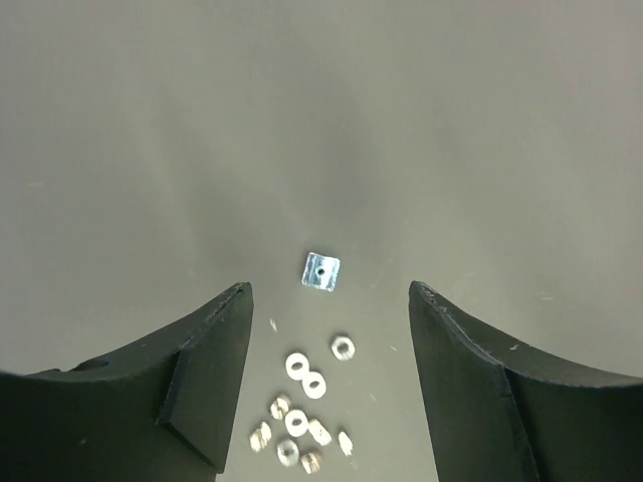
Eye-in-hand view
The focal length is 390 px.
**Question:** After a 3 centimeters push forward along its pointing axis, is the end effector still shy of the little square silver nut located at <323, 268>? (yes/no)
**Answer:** yes

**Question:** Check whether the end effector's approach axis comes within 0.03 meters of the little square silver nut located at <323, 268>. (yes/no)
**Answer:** no

